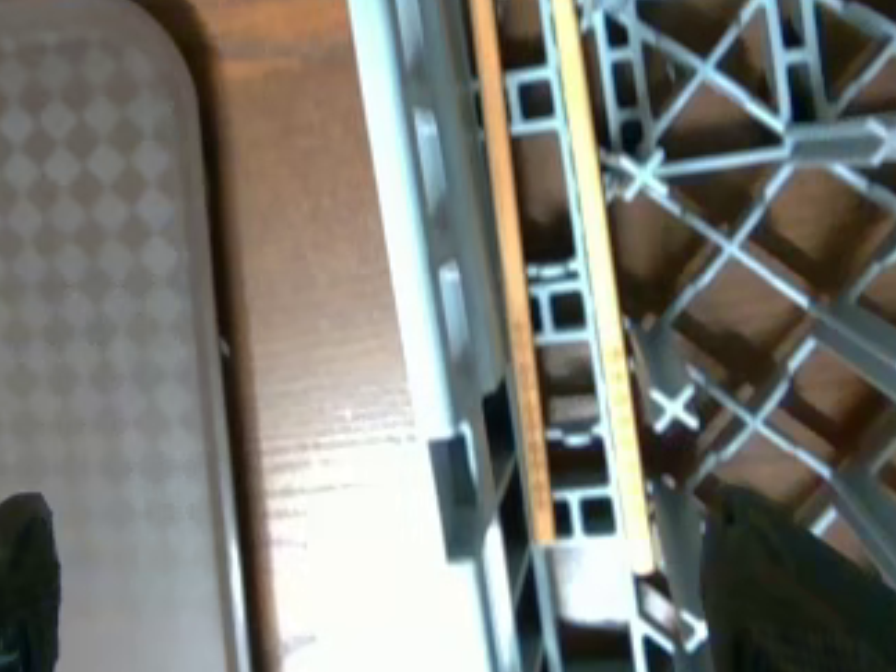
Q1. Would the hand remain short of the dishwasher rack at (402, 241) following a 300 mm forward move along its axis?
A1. nope

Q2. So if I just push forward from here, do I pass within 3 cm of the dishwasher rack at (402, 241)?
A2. yep

